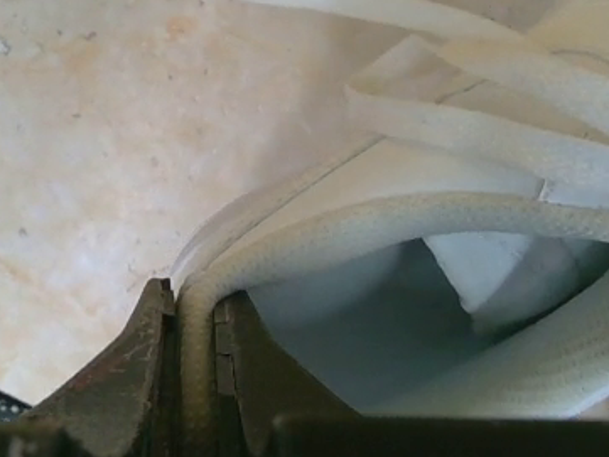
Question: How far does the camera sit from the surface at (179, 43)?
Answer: 29.4 centimeters

